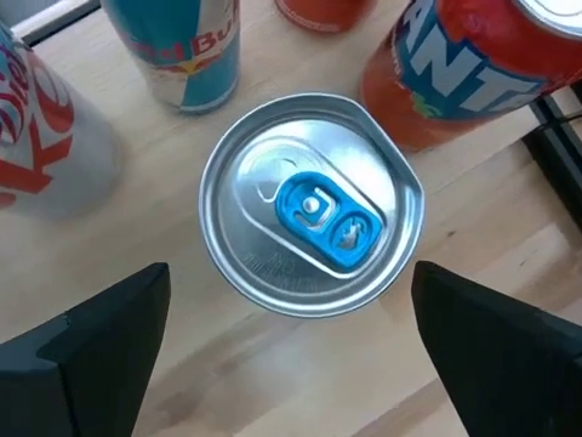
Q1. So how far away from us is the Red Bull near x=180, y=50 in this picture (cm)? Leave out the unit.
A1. 14.1

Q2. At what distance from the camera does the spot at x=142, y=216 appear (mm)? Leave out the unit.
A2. 215

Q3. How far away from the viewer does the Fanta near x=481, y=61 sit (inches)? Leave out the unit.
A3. 5.2

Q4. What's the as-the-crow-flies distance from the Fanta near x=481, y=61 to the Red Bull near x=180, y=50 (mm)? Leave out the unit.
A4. 104

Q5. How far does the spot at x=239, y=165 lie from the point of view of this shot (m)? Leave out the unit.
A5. 0.094

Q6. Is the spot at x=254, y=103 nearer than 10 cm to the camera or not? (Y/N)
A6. N

